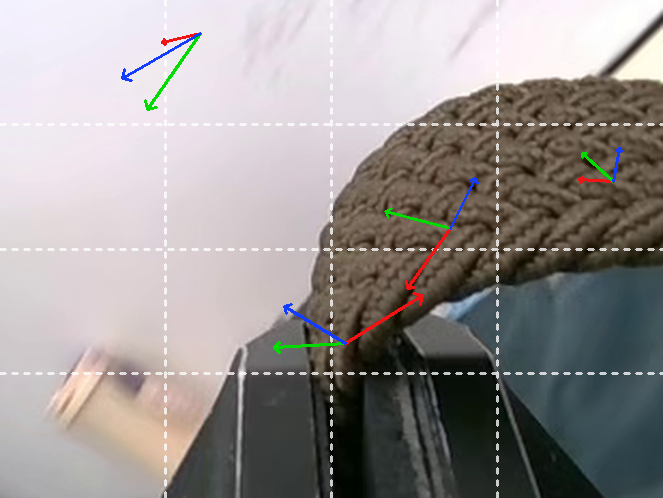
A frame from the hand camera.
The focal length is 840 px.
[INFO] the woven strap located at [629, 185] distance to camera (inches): 2.8
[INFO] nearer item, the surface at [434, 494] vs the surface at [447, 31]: surface at [434, 494]
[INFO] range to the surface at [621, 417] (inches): 13.8
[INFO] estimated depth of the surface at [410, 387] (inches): 2.9
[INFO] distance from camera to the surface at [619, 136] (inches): 2.9
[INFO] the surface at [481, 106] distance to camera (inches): 3.1
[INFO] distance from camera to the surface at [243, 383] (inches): 2.9
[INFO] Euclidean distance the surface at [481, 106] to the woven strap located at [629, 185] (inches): 0.6
